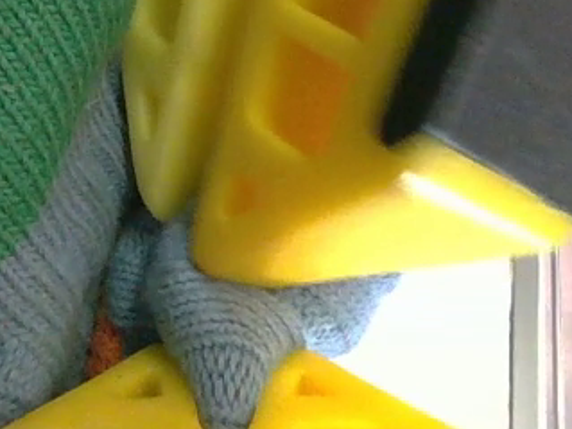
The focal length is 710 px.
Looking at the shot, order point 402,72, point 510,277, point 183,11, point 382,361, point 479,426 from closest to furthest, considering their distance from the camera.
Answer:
1. point 402,72
2. point 183,11
3. point 382,361
4. point 479,426
5. point 510,277

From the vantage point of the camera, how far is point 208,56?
7.9 centimetres

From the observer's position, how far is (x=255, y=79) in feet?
0.226

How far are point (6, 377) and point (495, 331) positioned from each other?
17.6 cm

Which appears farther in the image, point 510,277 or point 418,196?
point 510,277

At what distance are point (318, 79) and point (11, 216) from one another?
0.039m

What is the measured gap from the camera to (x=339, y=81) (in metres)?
0.063

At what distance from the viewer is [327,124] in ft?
0.211

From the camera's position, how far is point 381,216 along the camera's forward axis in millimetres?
62

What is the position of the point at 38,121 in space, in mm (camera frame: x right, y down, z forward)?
(-27, -10, 76)

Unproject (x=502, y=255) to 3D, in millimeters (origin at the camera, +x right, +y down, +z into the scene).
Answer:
(21, 4, 71)

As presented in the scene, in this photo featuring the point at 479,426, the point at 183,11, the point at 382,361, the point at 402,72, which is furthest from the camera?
the point at 479,426

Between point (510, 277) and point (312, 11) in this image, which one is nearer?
point (312, 11)

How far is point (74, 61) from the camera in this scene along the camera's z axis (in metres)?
0.076

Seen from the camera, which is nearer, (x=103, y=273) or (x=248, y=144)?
(x=248, y=144)

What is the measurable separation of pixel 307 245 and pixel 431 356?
0.132 m

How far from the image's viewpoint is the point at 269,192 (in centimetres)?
7.0

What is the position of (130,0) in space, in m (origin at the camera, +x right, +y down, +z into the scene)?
(-0.019, -0.026, 0.082)

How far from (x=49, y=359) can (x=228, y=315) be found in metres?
0.023

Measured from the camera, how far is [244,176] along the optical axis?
0.238 ft

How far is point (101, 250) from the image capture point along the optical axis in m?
0.091
